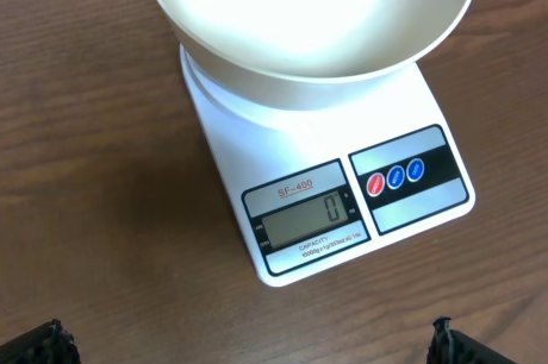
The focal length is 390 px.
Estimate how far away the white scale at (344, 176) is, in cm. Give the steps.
Physical size ~ 15.1 cm
Opposite edges: (220, 172), (431, 91)
Size in pixels = sqrt((431 - 220)**2 + (172 - 91)**2) = 226 px
Depth = focal length * physical size / size in pixels = 390 * 15.1 / 226 = 26.1 cm
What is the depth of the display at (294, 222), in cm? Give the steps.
Physical size ~ 5.0 cm
Opposite edges: (267, 233), (342, 205)
Size in pixels = sqrt((342 - 267)**2 + (233 - 205)**2) = 80 px
Depth = focal length * physical size / size in pixels = 390 * 5.0 / 80 = 24.4 cm
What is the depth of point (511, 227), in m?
0.26
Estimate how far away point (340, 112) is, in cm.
25.0
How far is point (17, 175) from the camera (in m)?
0.25
